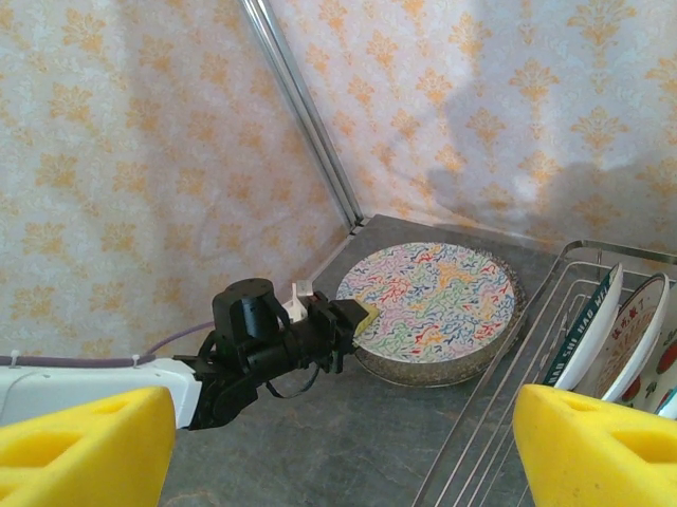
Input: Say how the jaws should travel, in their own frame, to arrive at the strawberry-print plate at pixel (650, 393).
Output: right 284 mm, down 213 mm, forward 214 mm
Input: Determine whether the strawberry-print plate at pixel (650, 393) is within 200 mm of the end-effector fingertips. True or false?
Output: false
